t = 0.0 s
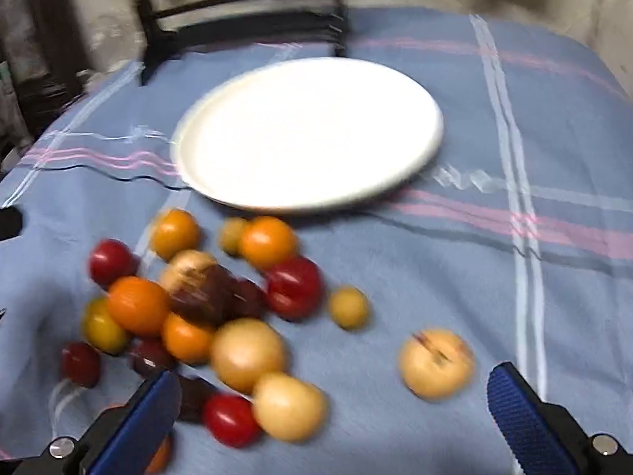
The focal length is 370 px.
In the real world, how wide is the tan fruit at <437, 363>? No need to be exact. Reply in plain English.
From the image, the width of the tan fruit at <437, 363> is estimated at 4 centimeters.
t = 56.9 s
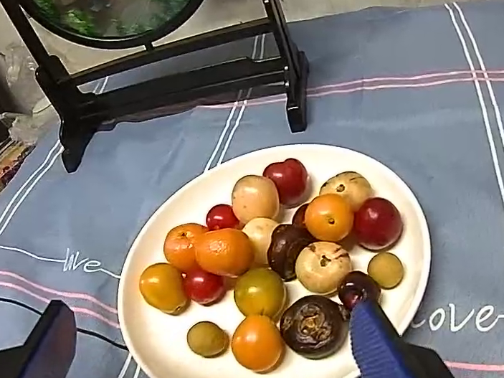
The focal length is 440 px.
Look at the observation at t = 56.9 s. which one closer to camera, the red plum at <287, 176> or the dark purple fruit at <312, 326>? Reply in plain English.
Comparing the red plum at <287, 176> with the dark purple fruit at <312, 326>, the nearer to the camera is the dark purple fruit.
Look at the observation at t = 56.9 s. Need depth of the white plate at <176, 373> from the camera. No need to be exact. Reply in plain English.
The camera is separated from the white plate at <176, 373> by 31 centimeters.
